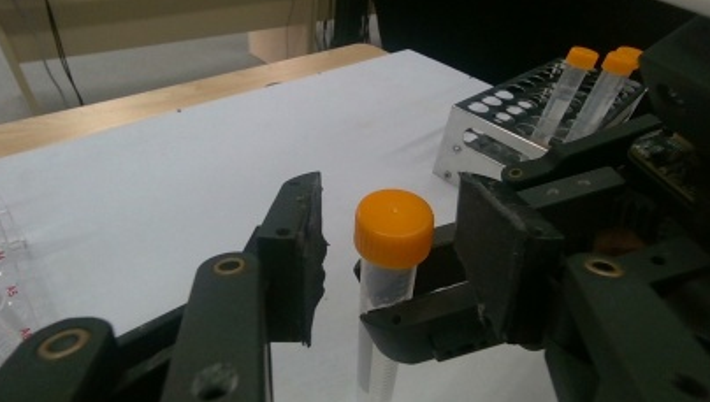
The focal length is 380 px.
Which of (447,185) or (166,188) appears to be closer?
(166,188)

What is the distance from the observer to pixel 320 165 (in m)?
0.366

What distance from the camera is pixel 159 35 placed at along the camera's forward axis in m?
1.389

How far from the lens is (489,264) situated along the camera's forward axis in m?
0.082

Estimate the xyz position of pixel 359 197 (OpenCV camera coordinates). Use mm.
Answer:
(4, -3, 336)

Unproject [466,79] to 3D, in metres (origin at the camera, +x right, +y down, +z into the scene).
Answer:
(0.167, -0.181, 0.569)

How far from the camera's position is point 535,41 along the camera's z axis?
99.4cm

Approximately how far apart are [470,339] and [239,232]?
0.215 metres

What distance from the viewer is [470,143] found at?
338 millimetres

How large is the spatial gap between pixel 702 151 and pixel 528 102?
25.7 cm

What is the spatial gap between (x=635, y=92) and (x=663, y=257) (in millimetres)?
387

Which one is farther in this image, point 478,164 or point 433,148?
point 433,148

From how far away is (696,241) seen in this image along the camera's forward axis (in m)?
0.104

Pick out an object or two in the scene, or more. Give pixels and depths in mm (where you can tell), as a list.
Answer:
- clear plastic tube [383, 292]
- orange screw cap [394, 227]: 100 mm

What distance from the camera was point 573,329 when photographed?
66mm

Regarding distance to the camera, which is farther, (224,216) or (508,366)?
(224,216)

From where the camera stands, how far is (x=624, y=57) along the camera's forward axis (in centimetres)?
29.3

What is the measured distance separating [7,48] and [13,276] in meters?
1.355
